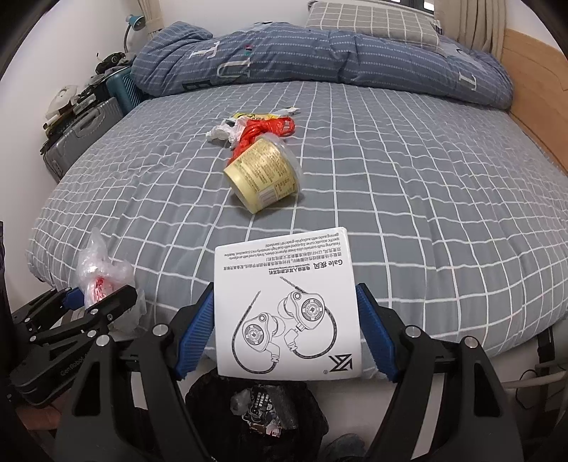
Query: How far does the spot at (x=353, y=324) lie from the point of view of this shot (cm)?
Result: 8.3
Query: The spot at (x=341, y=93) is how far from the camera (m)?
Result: 0.594
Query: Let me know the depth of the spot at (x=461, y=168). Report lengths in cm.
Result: 30.9
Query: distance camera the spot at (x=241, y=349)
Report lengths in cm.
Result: 9.1
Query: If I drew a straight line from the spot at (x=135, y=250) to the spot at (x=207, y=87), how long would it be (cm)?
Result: 85.6
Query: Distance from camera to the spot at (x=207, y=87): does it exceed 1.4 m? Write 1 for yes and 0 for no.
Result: 0
